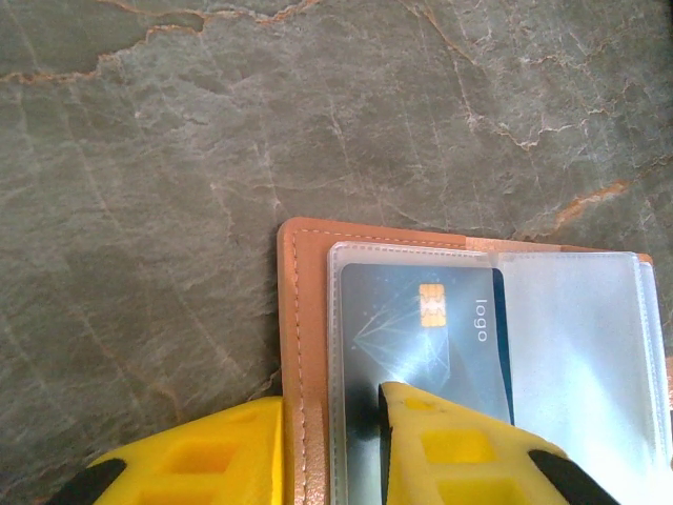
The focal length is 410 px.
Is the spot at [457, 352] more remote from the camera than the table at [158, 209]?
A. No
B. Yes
B. Yes
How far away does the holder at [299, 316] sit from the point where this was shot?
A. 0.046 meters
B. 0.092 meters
B. 0.092 meters
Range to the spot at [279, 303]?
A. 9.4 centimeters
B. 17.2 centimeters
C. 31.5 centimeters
A. 9.4 centimeters
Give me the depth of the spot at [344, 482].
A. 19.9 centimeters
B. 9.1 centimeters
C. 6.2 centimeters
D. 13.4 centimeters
B. 9.1 centimeters
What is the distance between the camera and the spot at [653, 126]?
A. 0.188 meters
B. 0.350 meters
A. 0.188 meters
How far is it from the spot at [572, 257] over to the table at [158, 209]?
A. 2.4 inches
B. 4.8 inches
B. 4.8 inches
